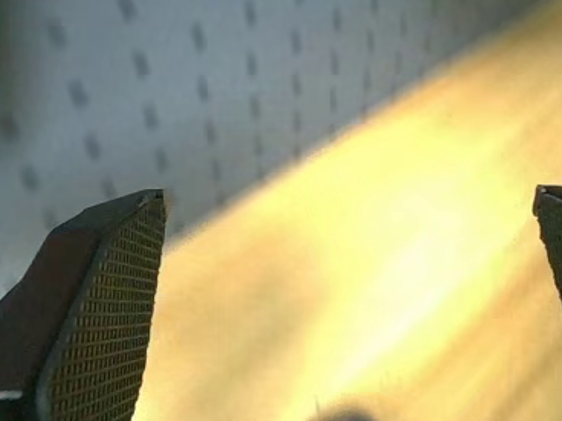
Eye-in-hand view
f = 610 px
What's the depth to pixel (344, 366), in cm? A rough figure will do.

24 cm

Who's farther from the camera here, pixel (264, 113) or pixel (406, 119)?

Pixel (406, 119)

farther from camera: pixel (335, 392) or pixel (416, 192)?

Pixel (416, 192)

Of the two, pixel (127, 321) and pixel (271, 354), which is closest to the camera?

Pixel (127, 321)

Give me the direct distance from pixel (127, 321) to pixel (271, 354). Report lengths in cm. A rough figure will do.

17 cm

